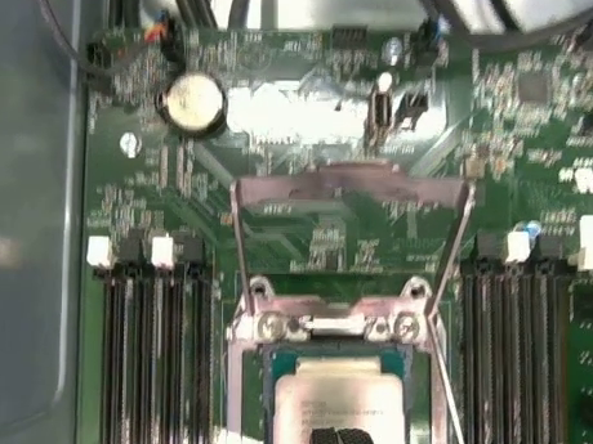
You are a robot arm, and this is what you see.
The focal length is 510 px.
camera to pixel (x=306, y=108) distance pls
~18.8 cm
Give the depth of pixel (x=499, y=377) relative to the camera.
~17.2 cm
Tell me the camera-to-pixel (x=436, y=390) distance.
~17.1 cm
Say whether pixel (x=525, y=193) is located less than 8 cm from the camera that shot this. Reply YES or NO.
NO
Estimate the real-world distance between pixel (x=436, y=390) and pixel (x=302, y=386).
~4.6 cm
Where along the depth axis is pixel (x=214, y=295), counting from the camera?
~17.9 cm
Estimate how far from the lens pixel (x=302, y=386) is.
~16.7 cm
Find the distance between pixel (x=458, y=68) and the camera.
~19.0 cm
